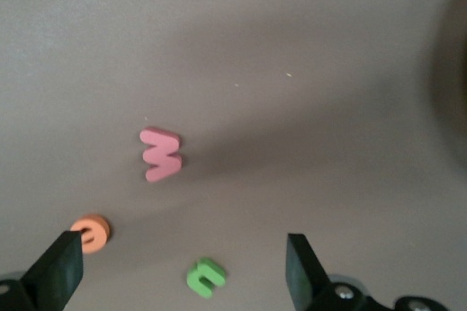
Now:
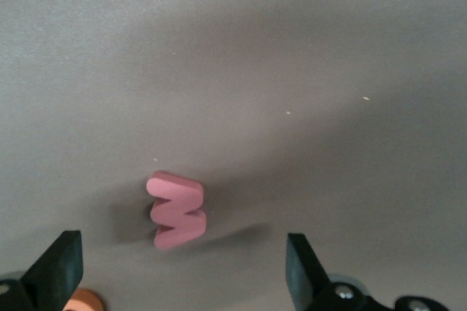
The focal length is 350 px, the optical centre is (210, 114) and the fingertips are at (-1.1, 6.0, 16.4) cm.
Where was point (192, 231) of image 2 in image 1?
[172, 168]
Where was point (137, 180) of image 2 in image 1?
[131, 132]
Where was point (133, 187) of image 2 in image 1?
[130, 137]
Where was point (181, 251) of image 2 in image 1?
[165, 182]
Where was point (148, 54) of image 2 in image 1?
[141, 45]
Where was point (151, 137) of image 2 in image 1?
[143, 102]
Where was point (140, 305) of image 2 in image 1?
[136, 224]
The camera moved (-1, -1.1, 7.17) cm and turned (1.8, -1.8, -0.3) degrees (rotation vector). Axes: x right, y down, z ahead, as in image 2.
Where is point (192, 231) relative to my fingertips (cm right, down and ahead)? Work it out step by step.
In image 1: (172, 168)
Lens distortion: small
Corrected for the turn = (172, 168) rotated by (-1.8, 1.8, 0.3) degrees = (183, 179)
Shift in y = 179 - 231 = -52 px
Pixels from centre = 179 - 114 = 65 px
Depth = (focal length · move down - pixels from centre · move ahead) / shift = (350 · (-1.1) - 65 · 7.17) / (-52) = (-385 - 466.05) / (-52) = -851.05 / (-52) = 16.4 cm
Right of the camera = (x - centre x) · depth / focal length = (192 - 210) · 16.4 / 350 = -0.8 cm
Down from the camera = (y - centre y) · depth / focal length = (231 - 114) · 16.4 / 350 = 5.5 cm
From the fingertips = (right, down, depth) - fingertips = (-0.8, 5.5, 16.4) - (-1.1, 6.0, 16.4) = (0.3, -0.5, 0.0) cm
Between the fingers? yes
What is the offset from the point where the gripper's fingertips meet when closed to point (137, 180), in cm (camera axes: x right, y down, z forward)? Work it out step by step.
In image 1: (131, 132)
Lens distortion: small
Corrected for the turn = (131, 132) rotated by (-1.8, 1.8, 0.3) degrees = (142, 143)
Shift in y = 143 - 180 = -37 px
Pixels from centre = 143 - 114 = 29 px
Depth = (focal length · move down - pixels from centre · move ahead) / shift = (350 · (-1.1) - 29 · 7.17) / (-37) = (-385 - 207.93) / (-37) = -592.93 / (-37) = 16.0 cm
Right of the camera = (x - centre x) · depth / focal length = (137 - 210) · 16.0 / 350 = -3.3 cm
Down from the camera = (y - centre y) · depth / focal length = (180 - 114) · 16.0 / 350 = 3.0 cm
From the fingertips = (right, down, depth) - fingertips = (-3.3, 3.0, 16.0) - (-1.1, 6.0, 16.4) = (-2.2, -3.0, -0.4) cm
Between the fingers? no
